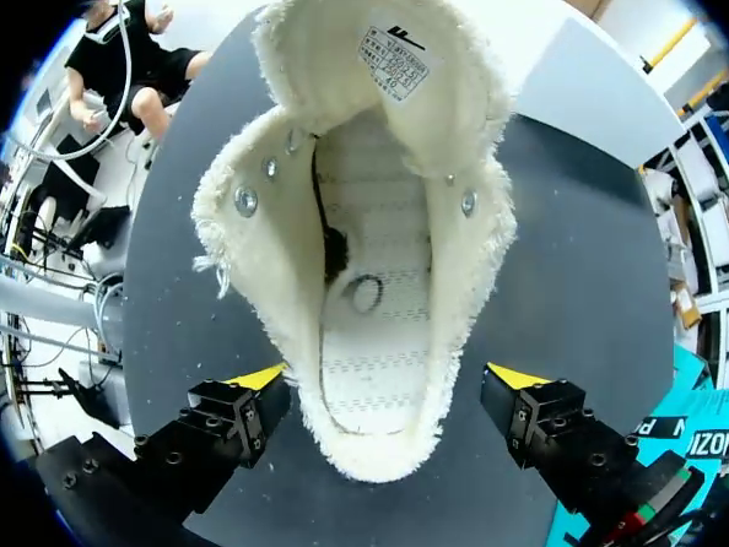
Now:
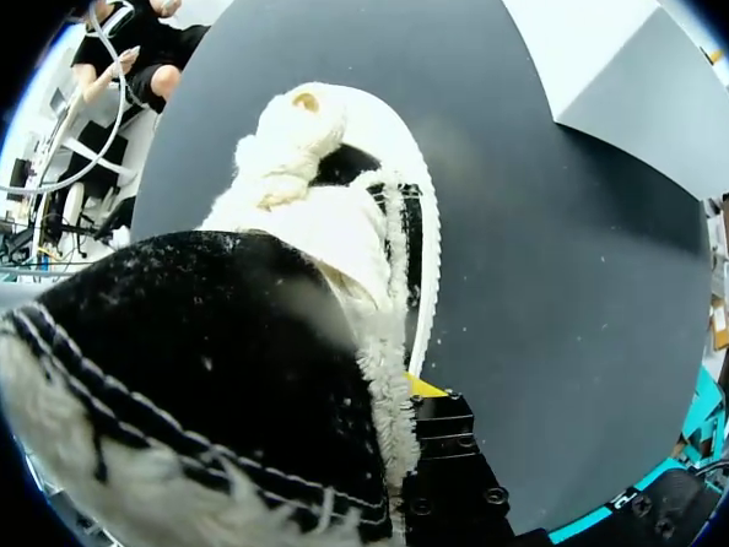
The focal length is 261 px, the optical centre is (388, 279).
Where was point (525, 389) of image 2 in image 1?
[524, 282]
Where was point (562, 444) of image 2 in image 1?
[571, 345]
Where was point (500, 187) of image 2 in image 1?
hidden
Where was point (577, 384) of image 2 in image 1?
[564, 284]
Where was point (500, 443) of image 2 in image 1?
[518, 337]
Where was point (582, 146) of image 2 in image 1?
[525, 125]
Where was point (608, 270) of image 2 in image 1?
[560, 200]
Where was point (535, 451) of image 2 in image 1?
[551, 351]
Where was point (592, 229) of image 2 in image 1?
[541, 174]
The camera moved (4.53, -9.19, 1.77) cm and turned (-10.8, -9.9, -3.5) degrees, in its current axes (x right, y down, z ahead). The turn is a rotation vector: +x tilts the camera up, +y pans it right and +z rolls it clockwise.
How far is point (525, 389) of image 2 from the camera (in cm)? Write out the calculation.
Same point in image 1: (524, 282)
Lens distortion: too large to triangulate
Depth ≈ 13.8 cm
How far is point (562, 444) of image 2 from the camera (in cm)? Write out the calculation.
Same point in image 1: (571, 345)
Lens distortion: too large to triangulate
Depth ≈ 13.5 cm
